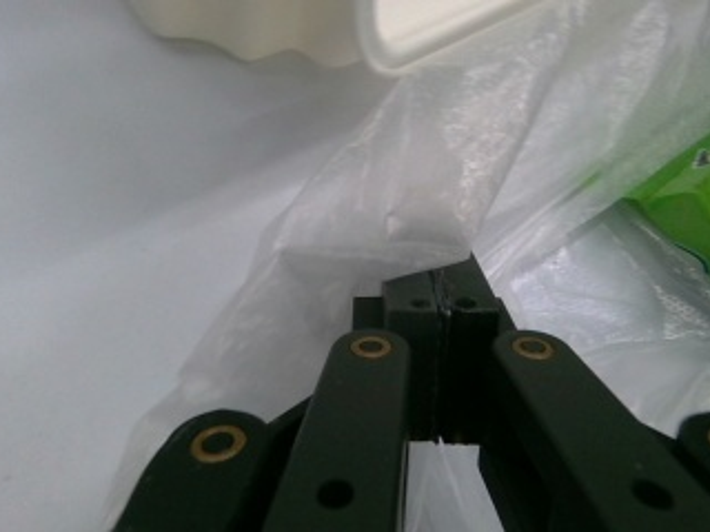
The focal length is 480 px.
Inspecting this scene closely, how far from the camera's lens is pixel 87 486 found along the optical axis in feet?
0.292

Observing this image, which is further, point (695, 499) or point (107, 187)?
point (107, 187)

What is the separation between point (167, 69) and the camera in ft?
0.398

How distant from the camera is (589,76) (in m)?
0.131

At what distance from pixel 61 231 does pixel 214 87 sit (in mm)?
50

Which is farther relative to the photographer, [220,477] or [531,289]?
[531,289]

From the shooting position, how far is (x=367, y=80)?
0.133 meters

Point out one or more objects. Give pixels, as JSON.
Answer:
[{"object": "thin film", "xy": [435, 167]}]

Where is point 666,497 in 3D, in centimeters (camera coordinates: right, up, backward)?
(3.0, -2.3, -4.5)

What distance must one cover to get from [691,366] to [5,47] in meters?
0.169

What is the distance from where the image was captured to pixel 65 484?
0.088 metres

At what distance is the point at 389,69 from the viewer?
4.01 inches

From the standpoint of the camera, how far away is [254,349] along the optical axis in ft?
0.294

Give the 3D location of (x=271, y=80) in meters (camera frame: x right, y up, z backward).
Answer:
(-0.022, 0.048, -0.126)

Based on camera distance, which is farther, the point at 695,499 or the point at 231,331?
the point at 231,331

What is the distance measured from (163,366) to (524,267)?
0.077m

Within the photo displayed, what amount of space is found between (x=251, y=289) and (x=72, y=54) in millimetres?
77

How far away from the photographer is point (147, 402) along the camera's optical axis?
0.096 m
